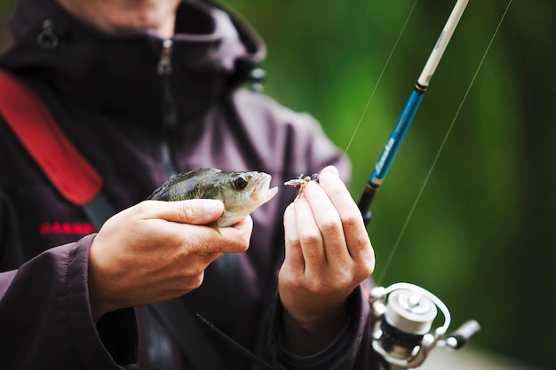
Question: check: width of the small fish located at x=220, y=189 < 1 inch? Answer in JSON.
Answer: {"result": false}

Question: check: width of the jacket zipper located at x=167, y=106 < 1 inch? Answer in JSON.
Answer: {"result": true}

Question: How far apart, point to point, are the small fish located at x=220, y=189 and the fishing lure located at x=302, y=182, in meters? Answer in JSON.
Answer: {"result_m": 0.086}

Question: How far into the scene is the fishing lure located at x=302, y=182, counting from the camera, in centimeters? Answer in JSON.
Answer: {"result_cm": 87.6}

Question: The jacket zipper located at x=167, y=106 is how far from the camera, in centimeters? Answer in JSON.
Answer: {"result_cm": 115.7}

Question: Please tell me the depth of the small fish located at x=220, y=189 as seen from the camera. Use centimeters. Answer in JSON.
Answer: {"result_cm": 82.7}

